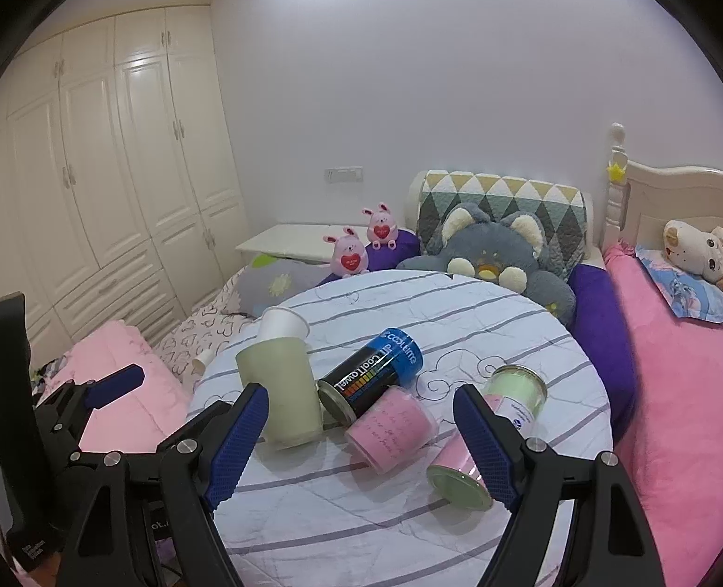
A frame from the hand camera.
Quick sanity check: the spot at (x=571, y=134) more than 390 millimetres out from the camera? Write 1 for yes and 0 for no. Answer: 1
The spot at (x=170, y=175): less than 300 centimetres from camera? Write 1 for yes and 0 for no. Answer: 1
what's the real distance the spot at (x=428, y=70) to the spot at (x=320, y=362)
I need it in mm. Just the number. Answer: 1232
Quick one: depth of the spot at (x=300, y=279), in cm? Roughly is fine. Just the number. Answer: 121
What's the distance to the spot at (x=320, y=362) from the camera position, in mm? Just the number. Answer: 385
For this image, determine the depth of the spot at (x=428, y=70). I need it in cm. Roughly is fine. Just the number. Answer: 93
